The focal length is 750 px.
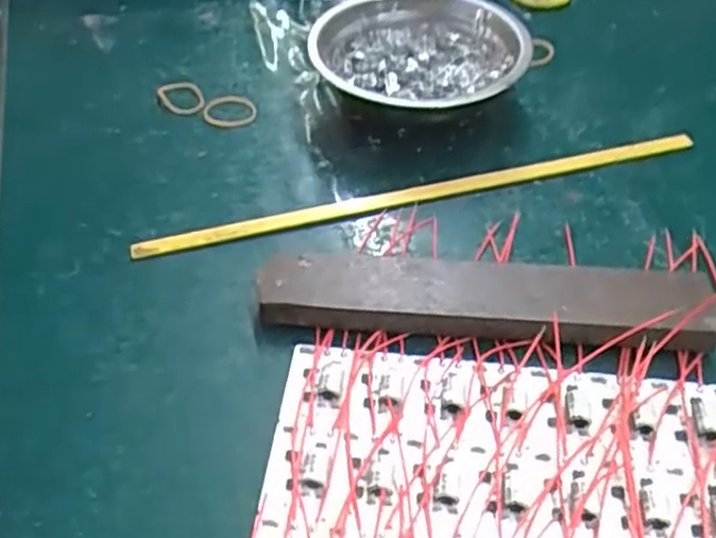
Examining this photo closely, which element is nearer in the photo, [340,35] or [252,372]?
[252,372]

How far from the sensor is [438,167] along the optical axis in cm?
41.7

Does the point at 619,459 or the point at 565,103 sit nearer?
the point at 619,459

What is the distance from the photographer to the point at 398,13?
18.01 inches

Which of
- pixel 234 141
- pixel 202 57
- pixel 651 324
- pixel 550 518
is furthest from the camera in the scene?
pixel 202 57

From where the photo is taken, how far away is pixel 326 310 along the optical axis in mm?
330

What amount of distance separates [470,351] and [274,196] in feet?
0.475

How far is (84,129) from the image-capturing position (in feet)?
1.496

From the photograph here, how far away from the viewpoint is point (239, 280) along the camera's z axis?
0.365m

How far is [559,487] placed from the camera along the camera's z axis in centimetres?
28.6

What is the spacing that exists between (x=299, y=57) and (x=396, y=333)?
23.4 centimetres

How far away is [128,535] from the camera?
0.916ft

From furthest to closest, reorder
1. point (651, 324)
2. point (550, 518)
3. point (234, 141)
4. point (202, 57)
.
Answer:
point (202, 57) > point (234, 141) > point (651, 324) > point (550, 518)

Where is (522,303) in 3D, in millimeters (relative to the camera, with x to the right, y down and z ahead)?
(71, 15, 324)

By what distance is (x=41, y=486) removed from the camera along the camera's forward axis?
0.955 feet

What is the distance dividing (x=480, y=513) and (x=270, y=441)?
0.287 feet

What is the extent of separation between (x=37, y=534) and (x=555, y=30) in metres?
0.429

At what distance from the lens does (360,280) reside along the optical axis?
0.336m

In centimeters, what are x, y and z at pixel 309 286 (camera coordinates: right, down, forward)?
(-2.2, 0.8, 33.5)

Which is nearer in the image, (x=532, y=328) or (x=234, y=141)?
(x=532, y=328)

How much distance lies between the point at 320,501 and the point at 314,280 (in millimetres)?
100

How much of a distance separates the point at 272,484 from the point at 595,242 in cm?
20.0

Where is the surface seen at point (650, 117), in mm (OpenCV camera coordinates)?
(173, -90, 442)
